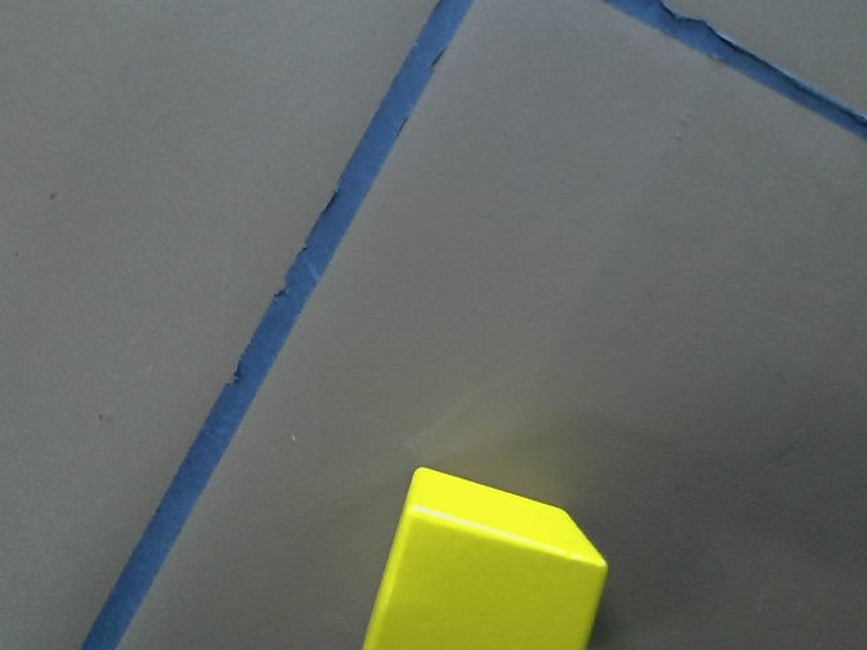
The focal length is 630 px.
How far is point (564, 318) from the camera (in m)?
0.20
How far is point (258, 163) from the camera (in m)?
0.20
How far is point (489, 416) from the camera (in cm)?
19.6
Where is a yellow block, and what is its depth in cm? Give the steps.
Pixel: (492, 569)
Edges: (389, 557), (594, 617)
Size in pixels = √((594 - 389)² + (617 - 557)²) = 214 px
Actual size ≈ 5.0 cm
Depth = focal length · actual size / size in pixels = 630 · 5.0 / 214 = 14.7 cm
